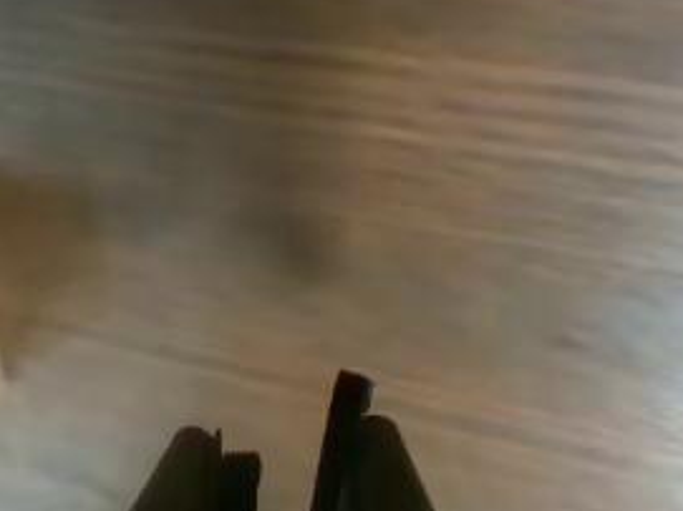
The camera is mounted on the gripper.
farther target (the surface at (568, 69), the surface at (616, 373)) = surface at (616, 373)
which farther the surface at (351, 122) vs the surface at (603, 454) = surface at (603, 454)
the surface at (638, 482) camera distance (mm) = 125
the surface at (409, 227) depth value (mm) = 108
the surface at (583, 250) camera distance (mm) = 105
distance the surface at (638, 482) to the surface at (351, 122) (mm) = 67
